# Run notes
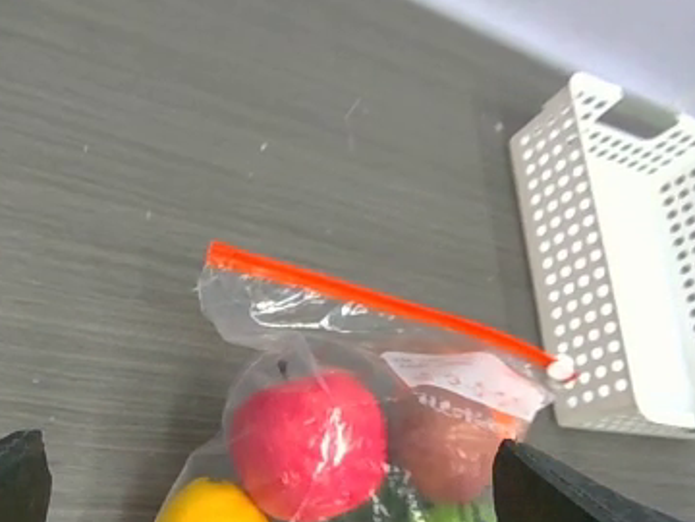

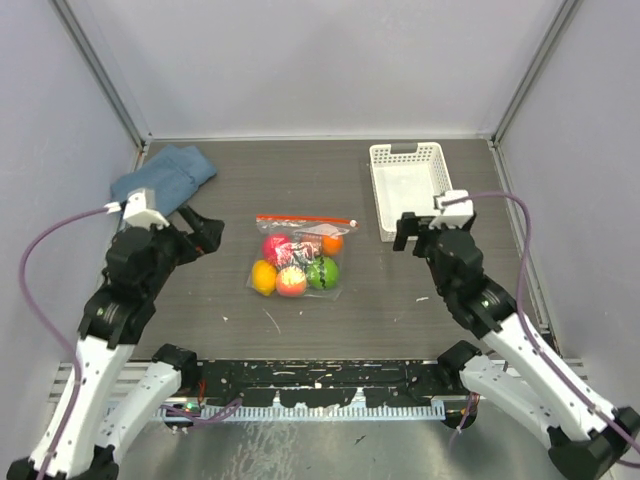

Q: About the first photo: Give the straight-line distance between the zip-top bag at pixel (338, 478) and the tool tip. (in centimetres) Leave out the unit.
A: 21.3
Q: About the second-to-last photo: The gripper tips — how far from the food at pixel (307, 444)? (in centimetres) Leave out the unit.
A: 20.3
